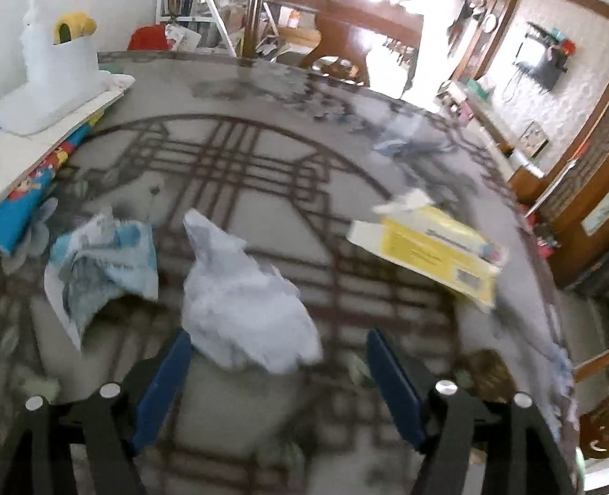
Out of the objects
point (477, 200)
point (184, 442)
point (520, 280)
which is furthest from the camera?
point (477, 200)

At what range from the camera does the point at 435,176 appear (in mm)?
340

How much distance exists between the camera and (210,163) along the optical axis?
9.72 inches

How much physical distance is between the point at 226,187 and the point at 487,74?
13.139ft

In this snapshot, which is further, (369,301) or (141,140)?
(141,140)

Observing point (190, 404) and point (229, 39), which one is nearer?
point (190, 404)

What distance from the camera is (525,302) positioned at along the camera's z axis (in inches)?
10.09

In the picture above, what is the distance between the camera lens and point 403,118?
1.405 feet

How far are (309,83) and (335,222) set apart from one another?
30.5cm

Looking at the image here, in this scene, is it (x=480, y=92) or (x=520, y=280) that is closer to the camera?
(x=520, y=280)

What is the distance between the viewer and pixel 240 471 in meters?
0.118

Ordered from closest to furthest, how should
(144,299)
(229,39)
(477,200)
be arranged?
(144,299) → (477,200) → (229,39)

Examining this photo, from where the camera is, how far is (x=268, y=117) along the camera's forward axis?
0.319 meters

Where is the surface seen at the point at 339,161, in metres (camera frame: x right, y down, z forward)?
(0.038, -0.091, 0.298)

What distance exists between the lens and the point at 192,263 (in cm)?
18.5

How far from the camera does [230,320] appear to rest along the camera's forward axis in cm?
11.9

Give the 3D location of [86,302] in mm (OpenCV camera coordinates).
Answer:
(-124, 31, 129)

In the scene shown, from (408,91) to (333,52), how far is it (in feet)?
0.545

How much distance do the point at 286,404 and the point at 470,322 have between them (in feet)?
0.564

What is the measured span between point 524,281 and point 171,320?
0.369 metres

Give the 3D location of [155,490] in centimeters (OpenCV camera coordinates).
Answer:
(-7.6, 12.9, 9.7)

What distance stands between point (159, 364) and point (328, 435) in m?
0.114

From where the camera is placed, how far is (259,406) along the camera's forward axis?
14.4 cm
